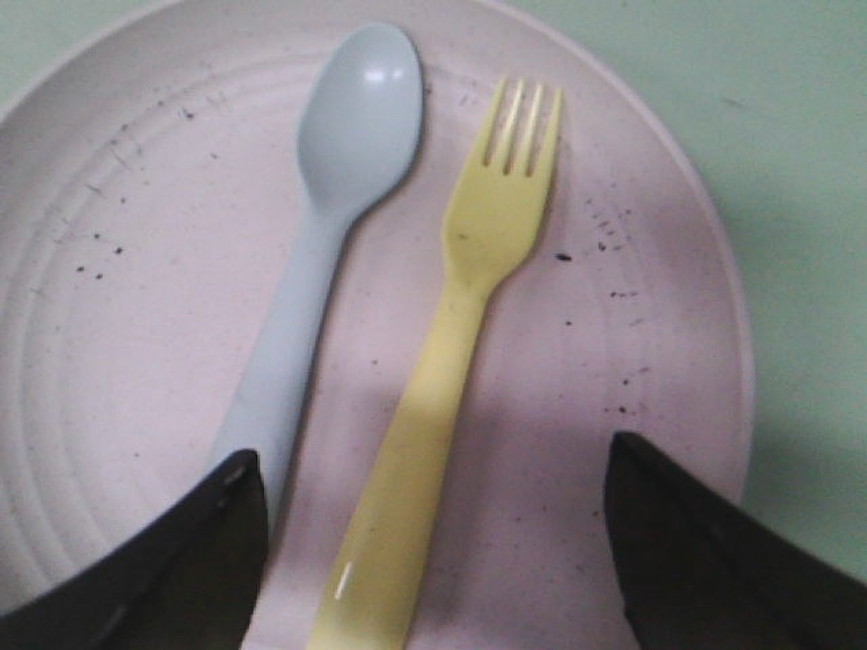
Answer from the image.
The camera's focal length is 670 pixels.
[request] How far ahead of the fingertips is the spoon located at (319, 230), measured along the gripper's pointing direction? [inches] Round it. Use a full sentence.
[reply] The gripper's remaining advance to be level with the spoon located at (319, 230) is 3 in.
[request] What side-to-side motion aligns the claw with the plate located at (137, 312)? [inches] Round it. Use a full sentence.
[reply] I need to move sideways to line up with the plate located at (137, 312), and the move is 3 in to the left.
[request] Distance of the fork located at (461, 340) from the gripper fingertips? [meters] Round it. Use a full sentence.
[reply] Right now, the fork located at (461, 340) is 0.06 m from the gripper tips.
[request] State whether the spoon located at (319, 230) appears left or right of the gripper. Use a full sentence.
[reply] Relative to the end effector, the spoon located at (319, 230) falls on the left.
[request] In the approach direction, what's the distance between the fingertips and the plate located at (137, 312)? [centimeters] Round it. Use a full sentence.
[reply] Moving straight along its axis, the tool tip reaches the level of the plate located at (137, 312) after 7 cm.
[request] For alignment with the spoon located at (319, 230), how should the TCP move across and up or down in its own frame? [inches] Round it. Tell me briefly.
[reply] Move 1 in to the left and 1 in up.
